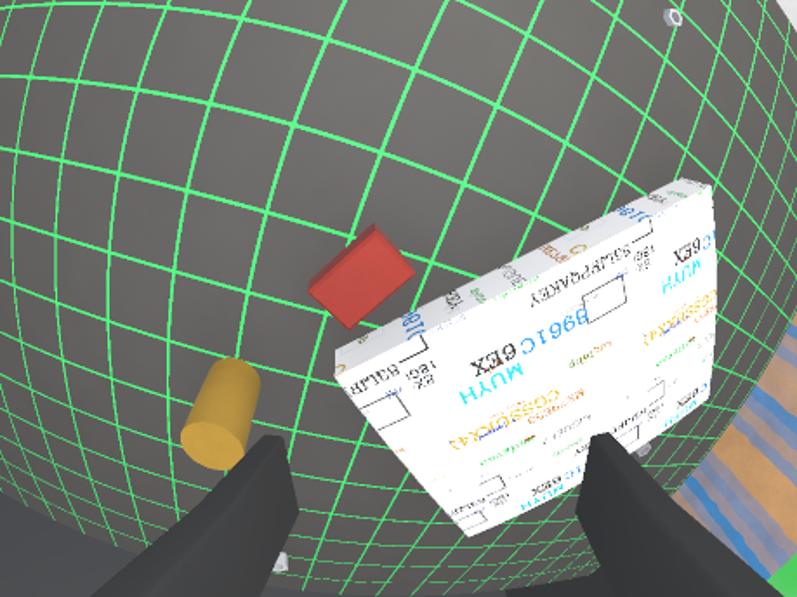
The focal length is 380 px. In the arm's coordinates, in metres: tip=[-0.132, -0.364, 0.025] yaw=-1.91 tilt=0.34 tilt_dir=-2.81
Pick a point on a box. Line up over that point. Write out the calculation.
Box: pixel (547, 358)
Going straight down, the gripper lands at: (388, 299)
Error right in the image ≈ 0.072 m
Error up in the image ≈ -0.027 m
Image right, in the arm's axes = (cos(yaw), sin(yaw)) = (cos(-1.91), sin(-1.91)) = (-0.333, -0.943)
Image up, in the arm's axes = (-sin(yaw), cos(yaw)) = (0.943, -0.333)
Move = error right · image right + error up · image up = 0.072 · (-0.333, -0.943) + (-0.027) · (0.943, -0.333) = (-0.049, -0.059) m
Target = tip + move = (-0.132, -0.364) + (-0.049, -0.059) = (-0.181, -0.423) m
Distance to move = √((-0.049)² + (-0.059)²) = 0.077 m
Lined up to begin with (within 0.02 m)? 0.077 ≥ 0.02, so no
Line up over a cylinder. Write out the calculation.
Cylinder: pixel (223, 415)
Going straight down, the gripper lands at: (388, 299)
Error right in the image ≈ -0.074 m
Error up in the image ≈ -0.025 m
Image right, in the arm's axes = (cos(yaw), sin(yaw)) = (cos(-1.91), sin(-1.91)) = (-0.333, -0.943)
Image up, in the arm's axes = (-sin(yaw), cos(yaw)) = (0.943, -0.333)
Move = error right · image right + error up · image up = -0.074 · (-0.333, -0.943) + (-0.025) · (0.943, -0.333) = (0.001, 0.078) m
Target = tip + move = (-0.132, -0.364) + (0.001, 0.078) = (-0.131, -0.286) m
Distance to move = √(0.001² + 0.078²) = 0.078 m
Lined up to begin with (within 0.02 m)? 0.078 ≥ 0.02, so no
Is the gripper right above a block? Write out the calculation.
Block: pixel (360, 278)
Going straight down, the gripper lands at: (388, 299)
Error right in the image ≈ -0.011 m
Error up in the image ≈ 0.017 m
Image right, in the arm's axes = (cos(yaw), sin(yaw)) = (cos(-1.91), sin(-1.91)) = (-0.333, -0.943)
Image up, in the arm's axes = (-sin(yaw), cos(yaw)) = (0.943, -0.333)
Move = error right · image right + error up · image up = -0.011 · (-0.333, -0.943) + 0.017 · (0.943, -0.333) = (0.020, 0.005) m
Target = tip + move = (-0.132, -0.364) + (0.020, 0.005) = (-0.112, -0.359) m
Distance to move = √(0.020² + 0.005²) = 0.021 m
Lined up (within 0.02 m)? 0.021 ≥ 0.02, so no
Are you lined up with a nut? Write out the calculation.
Nut: pixel (672, 14)
Going straight down, the gripper lands at: (388, 299)
Error right in the image ≈ 0.153 m
Error up in the image ≈ 0.154 m
Image right, in the arm's axes = (cos(yaw), sin(yaw)) = (cos(-1.91), sin(-1.91)) = (-0.333, -0.943)
Image up, in the arm's axes = (-sin(yaw), cos(yaw)) = (0.943, -0.333)
Move = error right · image right + error up · image up = 0.153 · (-0.333, -0.943) + 0.154 · (0.943, -0.333) = (0.094, -0.196) m
Target = tip + move = (-0.132, -0.364) + (0.094, -0.196) = (-0.038, -0.560) m
Distance to move = √(0.094² + (-0.196)²) = 0.217 m
Lined up (within 0.02 m)? 0.217 ≥ 0.02, so no
